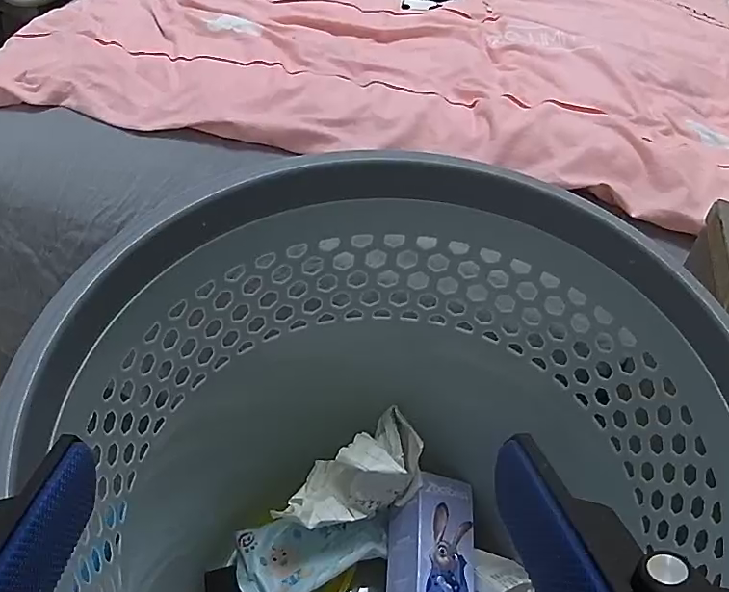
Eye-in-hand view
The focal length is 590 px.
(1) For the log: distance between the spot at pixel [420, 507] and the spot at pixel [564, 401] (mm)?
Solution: 111 millimeters
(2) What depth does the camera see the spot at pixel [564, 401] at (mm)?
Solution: 280 millimeters
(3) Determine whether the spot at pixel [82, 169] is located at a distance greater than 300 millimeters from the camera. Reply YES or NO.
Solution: YES
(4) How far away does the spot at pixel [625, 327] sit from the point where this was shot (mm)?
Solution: 239 millimeters
